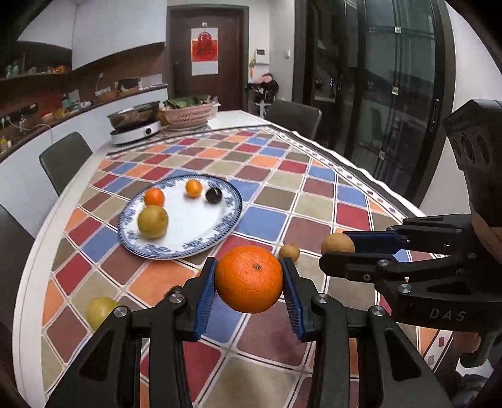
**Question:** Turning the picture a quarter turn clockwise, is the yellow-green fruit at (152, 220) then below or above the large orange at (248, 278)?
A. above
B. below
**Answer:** A

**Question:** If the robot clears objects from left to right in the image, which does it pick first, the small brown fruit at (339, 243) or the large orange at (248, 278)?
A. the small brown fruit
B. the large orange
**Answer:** B

